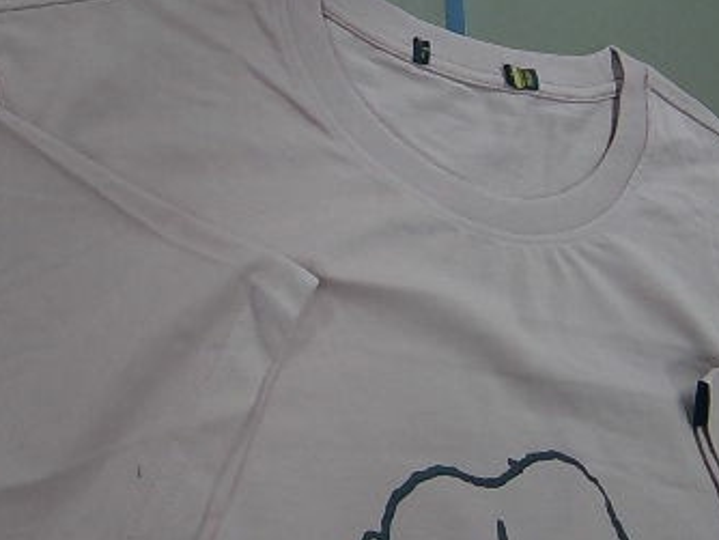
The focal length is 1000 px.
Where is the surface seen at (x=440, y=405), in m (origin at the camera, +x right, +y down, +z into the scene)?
(0.030, 0.050, 0.378)

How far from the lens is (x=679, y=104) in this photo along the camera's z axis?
49.4 centimetres

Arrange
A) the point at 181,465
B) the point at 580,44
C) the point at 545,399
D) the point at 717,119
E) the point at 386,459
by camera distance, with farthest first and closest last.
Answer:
the point at 717,119 → the point at 580,44 → the point at 545,399 → the point at 386,459 → the point at 181,465

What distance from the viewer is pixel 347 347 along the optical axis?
0.366m

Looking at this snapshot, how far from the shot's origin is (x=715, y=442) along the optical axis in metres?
0.434

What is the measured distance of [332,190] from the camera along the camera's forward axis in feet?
1.260

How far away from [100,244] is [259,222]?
0.060m

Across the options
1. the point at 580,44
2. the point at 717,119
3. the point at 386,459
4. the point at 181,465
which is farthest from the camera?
the point at 717,119

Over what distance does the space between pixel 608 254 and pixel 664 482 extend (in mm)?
96

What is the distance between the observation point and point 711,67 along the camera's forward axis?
1.703 feet

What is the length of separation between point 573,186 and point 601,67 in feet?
0.232

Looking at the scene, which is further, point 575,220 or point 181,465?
point 575,220

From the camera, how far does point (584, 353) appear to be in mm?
418

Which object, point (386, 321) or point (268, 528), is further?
point (386, 321)

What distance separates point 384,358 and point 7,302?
0.136 m

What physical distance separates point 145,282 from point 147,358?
0.026 metres

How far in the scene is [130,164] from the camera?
0.346m

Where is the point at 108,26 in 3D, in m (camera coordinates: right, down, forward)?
(-0.092, -0.089, 0.359)

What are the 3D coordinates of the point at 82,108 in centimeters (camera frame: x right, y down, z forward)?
(-9.7, -5.7, 34.4)

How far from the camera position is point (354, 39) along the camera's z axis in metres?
0.412

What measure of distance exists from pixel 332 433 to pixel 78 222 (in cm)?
11.4

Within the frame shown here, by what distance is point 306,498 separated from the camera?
1.121ft

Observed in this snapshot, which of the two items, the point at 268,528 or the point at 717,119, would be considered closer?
the point at 268,528
